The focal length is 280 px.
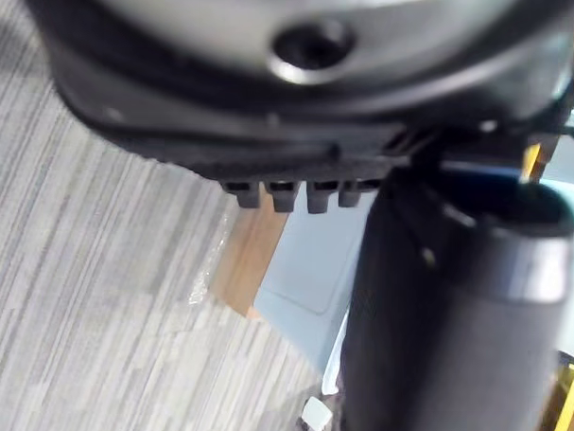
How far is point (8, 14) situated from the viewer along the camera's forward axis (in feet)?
1.637

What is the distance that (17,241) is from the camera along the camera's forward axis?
1.993 feet

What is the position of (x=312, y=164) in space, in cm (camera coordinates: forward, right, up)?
(6.2, 0.6, 1.1)

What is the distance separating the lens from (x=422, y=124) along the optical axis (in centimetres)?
4.6

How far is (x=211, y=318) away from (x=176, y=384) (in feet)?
0.942

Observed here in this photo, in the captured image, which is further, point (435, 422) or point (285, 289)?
point (285, 289)

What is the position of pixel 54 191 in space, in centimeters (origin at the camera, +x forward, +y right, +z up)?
(63.2, -50.4, 5.0)

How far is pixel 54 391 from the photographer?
0.755 m

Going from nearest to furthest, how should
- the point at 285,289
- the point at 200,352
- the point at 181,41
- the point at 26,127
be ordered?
the point at 181,41 → the point at 26,127 → the point at 285,289 → the point at 200,352

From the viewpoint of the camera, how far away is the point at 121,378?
2.965ft

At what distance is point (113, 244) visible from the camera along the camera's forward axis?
755mm

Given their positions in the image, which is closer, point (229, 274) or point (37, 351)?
point (37, 351)

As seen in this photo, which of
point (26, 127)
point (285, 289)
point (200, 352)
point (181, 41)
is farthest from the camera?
point (200, 352)

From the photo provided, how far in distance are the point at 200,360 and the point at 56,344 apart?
561mm

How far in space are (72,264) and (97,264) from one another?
0.178 feet

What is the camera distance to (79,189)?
664 millimetres

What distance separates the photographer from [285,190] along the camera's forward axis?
0.401ft

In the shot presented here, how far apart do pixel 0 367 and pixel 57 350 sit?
112mm

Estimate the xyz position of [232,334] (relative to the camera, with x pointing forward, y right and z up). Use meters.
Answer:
(1.249, -0.246, -0.536)

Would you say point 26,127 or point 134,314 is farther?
point 134,314

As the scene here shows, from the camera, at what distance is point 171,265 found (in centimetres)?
90.7

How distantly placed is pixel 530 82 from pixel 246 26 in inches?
1.72
